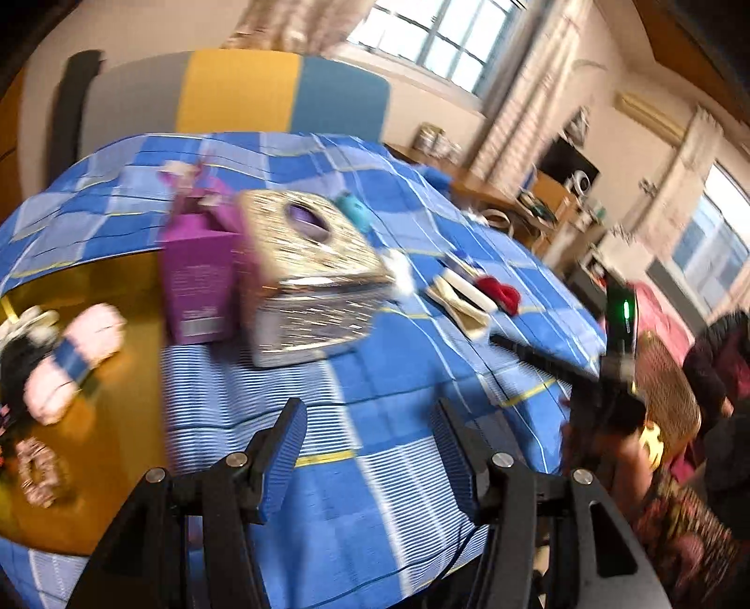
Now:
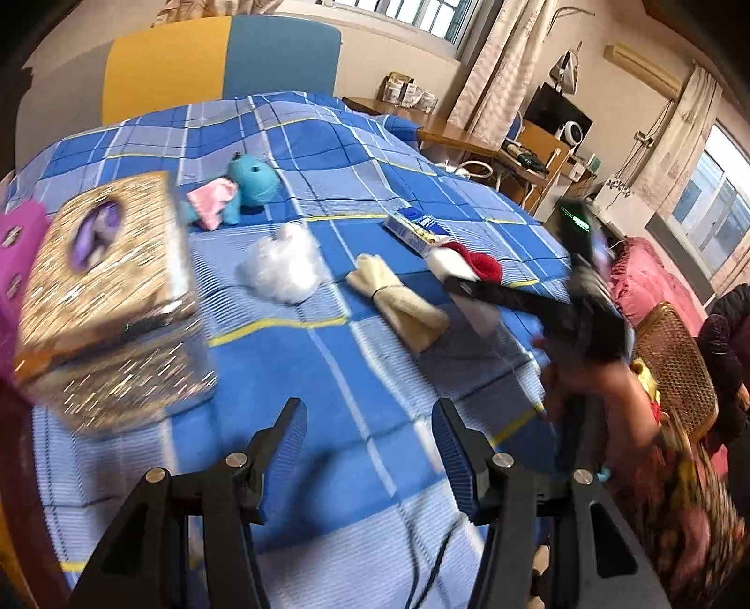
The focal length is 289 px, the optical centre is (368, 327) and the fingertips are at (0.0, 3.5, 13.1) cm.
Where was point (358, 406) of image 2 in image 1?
[447, 363]
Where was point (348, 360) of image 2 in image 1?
[435, 339]
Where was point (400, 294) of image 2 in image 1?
[461, 303]
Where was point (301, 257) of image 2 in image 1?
[404, 272]
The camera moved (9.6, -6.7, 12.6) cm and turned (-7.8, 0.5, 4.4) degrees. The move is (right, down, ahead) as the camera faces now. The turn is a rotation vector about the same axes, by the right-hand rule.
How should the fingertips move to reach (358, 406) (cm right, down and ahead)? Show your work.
In image 1: (447, 363)
Lens distortion: small
Corrected for the turn = (447, 363) rotated by (7.8, -0.5, -4.4) degrees = (445, 317)
Parallax in y = 317 − 406 = -89 px
Pixels from centre = 317 − 327 = -10 px
Depth = (focal length × move down − pixels from centre × move ahead) / parallax = (289 × (-6.7) − (-10) × 12.6) / (-89) = (-1936.3 − (-126)) / (-89) = -1810.3 / (-89) = 20.3 cm
Right of the camera ≈ -0.7 cm
Down from the camera ≈ 5.7 cm
Offset = (right, down, depth) − fingertips = (-0.7, 5.7, 20.3) − (0.0, 3.5, 13.1) = (-0.7, 2.2, 7.2) cm
Between the fingers? no
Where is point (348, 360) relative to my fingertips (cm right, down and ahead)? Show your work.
In image 1: (435, 339)
Lens distortion: small
Corrected for the turn = (435, 339) rotated by (7.8, -0.5, -4.4) degrees = (432, 295)
Parallax in x = 432 − 348 = 84 px
Pixels from centre = 432 − 368 = 64 px
Depth = (focal length × move right − pixels from centre × move ahead) / parallax = (289 × 9.6 − 64 × 12.6) / 84 = (2774.4 − 806.4) / 84 = 1968 / 84 = 23.4 cm
Right of the camera = (x − centre x) × depth / focal length = (348 − 368) × 23.4 / 289 = -1.6 cm
Down from the camera = (y − centre y) × depth / focal length = (360 − 327) × 23.4 / 289 = 2.7 cm
Offset = (right, down, depth) − fingertips = (-1.6, 2.7, 23.4) − (0.0, 3.5, 13.1) = (-1.6, -0.8, 10.3) cm
Between the fingers? no
